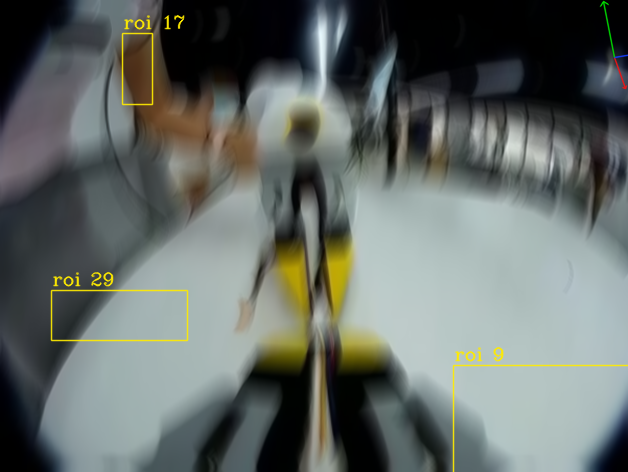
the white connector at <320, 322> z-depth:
0.4 feet
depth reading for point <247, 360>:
0.4 feet
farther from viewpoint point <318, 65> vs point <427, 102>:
Point <427, 102>
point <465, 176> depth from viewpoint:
12.8 feet
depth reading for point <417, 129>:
15.4 feet
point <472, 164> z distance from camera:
12.4 feet
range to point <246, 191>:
1.6 feet
